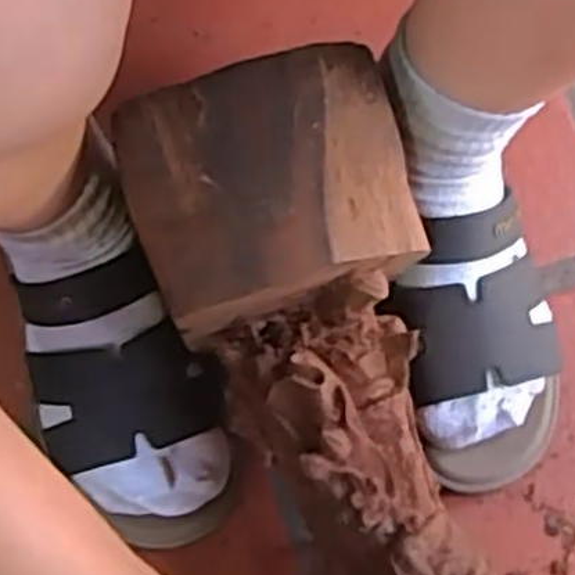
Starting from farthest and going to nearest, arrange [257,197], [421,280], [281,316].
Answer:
[421,280] → [281,316] → [257,197]

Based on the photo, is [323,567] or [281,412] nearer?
[281,412]

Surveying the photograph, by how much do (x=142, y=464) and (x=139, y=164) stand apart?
16.2 centimetres

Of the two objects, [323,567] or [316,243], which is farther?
[323,567]

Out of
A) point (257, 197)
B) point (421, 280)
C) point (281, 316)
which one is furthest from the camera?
point (421, 280)

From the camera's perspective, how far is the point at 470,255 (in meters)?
0.477

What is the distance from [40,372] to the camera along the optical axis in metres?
0.473

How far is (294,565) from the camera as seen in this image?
0.506m

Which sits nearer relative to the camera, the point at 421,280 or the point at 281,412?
the point at 281,412

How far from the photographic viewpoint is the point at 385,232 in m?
0.406

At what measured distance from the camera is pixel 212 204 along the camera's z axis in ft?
1.240

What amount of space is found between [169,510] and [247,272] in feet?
0.500

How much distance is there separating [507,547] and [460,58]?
0.875 ft

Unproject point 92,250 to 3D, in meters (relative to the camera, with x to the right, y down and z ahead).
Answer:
(-0.093, -0.018, 0.440)

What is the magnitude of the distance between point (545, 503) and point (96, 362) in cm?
25.2

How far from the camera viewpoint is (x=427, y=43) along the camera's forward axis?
39.8 cm

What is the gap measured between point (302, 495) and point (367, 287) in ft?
0.340

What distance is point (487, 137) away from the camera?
43.7cm

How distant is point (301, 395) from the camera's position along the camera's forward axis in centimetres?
40.4

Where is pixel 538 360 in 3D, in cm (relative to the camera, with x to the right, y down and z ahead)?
(12.9, 3.7, 49.4)

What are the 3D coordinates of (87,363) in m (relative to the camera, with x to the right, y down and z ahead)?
(-0.098, 0.037, 0.460)

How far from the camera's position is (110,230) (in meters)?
0.442

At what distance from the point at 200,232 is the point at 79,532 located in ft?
0.404
